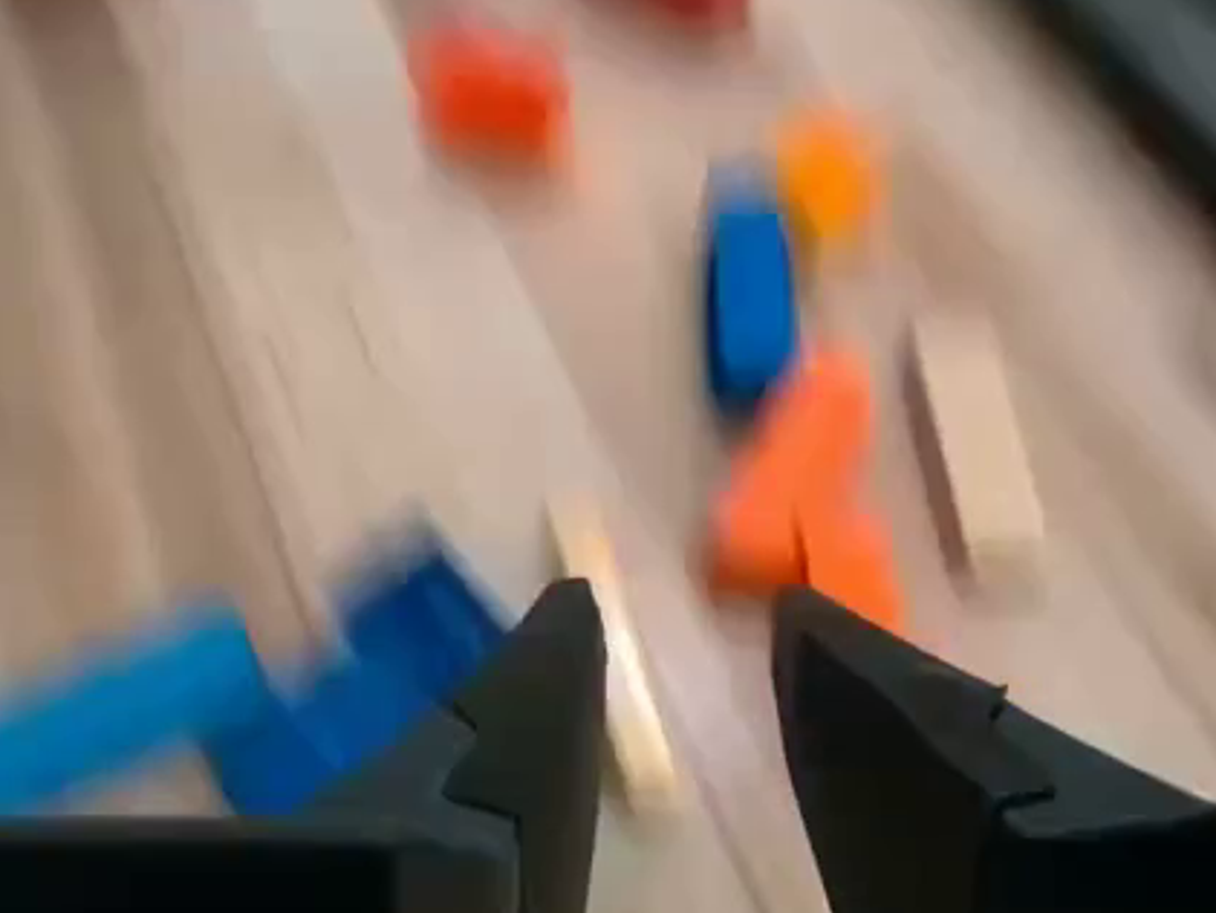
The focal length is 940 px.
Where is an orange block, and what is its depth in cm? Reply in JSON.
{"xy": [486, 70], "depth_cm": 31.7}
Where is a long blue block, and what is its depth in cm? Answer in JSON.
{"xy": [166, 689], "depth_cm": 23.3}
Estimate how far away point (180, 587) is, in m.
0.260
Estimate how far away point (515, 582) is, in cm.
26.4
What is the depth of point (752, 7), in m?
0.366
